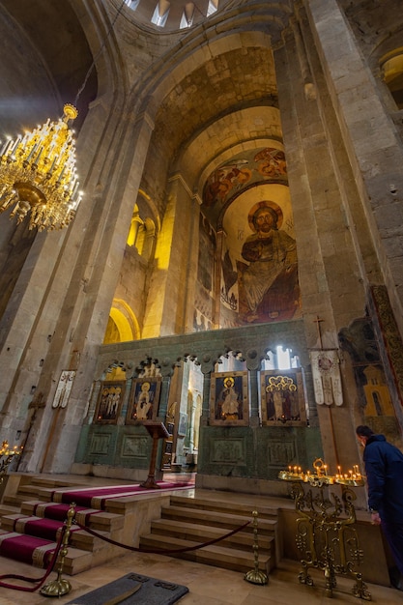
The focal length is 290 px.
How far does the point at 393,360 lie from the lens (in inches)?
137

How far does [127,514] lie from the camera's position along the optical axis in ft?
10.8

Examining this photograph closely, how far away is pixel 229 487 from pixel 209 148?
1527 cm

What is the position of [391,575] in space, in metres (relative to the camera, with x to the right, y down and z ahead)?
(1.84, 2.64, 2.85)

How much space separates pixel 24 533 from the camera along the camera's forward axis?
10.6 feet

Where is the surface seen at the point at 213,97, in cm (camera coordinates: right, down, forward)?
(54, -964, 1379)

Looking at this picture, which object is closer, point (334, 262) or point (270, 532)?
point (270, 532)

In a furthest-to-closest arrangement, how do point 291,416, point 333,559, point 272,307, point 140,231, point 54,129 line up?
point 272,307, point 140,231, point 54,129, point 291,416, point 333,559

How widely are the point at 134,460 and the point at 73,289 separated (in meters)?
4.59

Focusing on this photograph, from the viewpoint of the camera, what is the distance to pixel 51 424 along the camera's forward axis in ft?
21.9

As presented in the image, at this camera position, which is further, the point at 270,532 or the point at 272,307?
the point at 272,307

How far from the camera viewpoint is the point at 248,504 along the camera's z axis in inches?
145

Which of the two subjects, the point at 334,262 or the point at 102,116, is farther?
the point at 102,116

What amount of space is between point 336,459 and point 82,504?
139 inches

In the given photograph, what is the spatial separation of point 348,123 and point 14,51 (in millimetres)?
13943

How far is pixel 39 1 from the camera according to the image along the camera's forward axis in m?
11.6

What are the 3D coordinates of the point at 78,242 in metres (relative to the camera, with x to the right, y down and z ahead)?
(-3.58, -1.76, 8.57)

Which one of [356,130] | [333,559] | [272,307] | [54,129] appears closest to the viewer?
[333,559]

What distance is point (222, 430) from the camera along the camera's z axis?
18.8ft

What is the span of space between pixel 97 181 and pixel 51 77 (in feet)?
25.7

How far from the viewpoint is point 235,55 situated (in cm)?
1223

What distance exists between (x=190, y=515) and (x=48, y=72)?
1745cm

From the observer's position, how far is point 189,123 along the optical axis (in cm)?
1460
